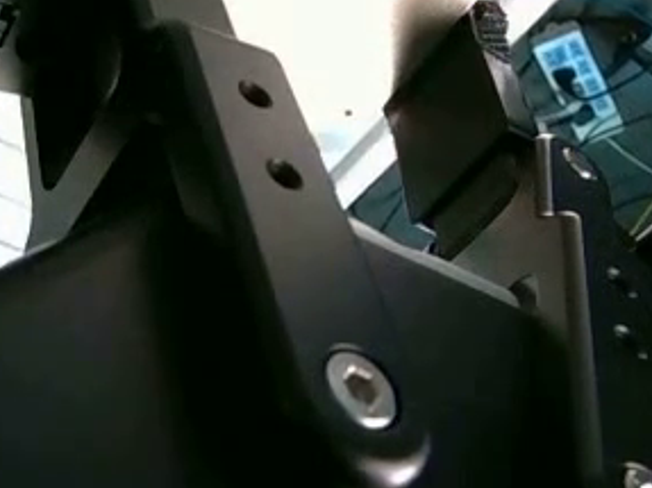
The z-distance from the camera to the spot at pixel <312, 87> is 0.156 meters.
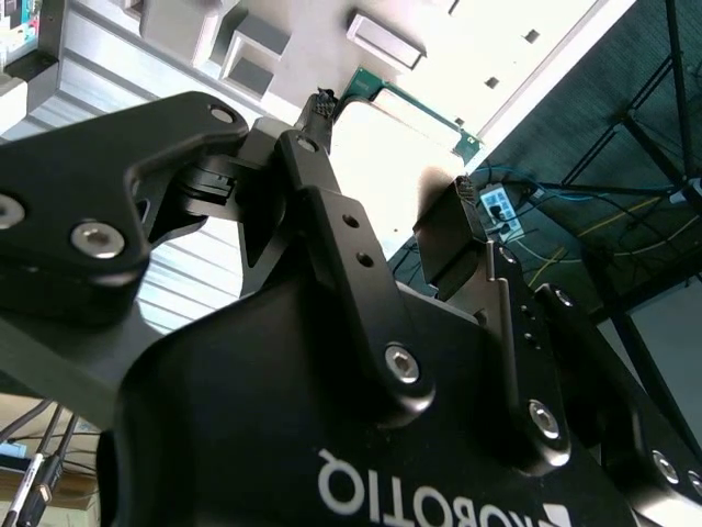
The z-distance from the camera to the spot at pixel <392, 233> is 0.160 meters.
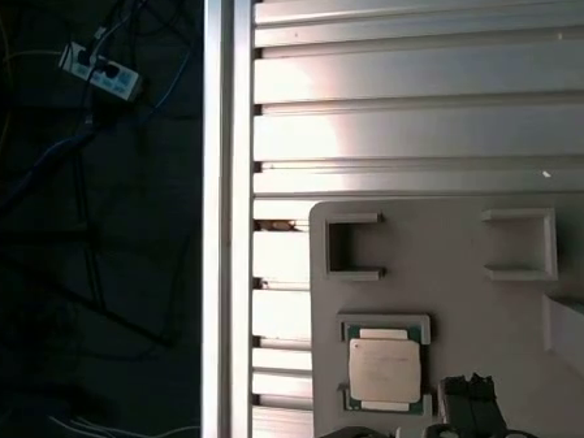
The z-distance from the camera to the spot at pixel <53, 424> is 1.351 meters.
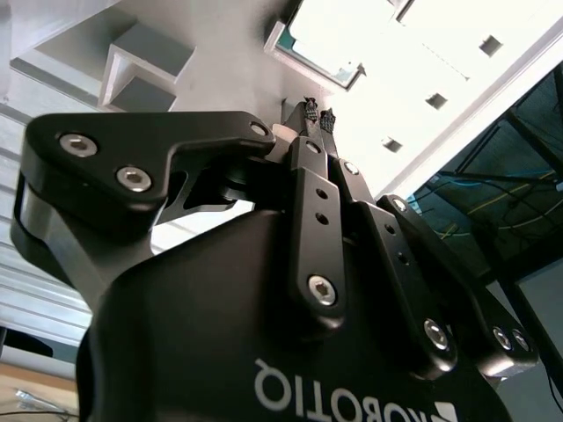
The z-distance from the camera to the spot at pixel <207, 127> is 0.104 meters.
